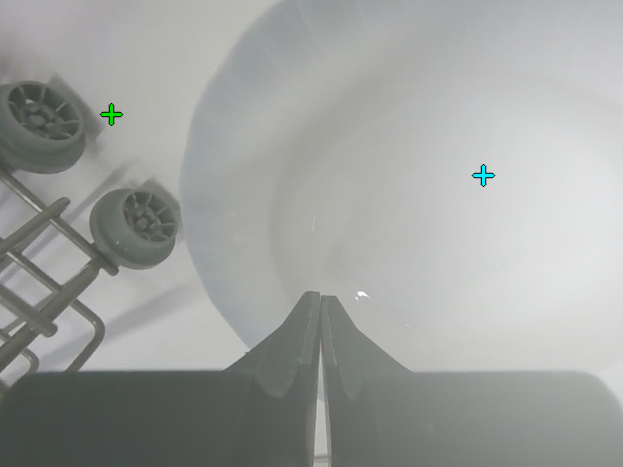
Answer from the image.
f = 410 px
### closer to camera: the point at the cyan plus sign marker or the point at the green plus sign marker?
The point at the cyan plus sign marker.

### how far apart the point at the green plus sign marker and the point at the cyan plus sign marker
14.2 cm.

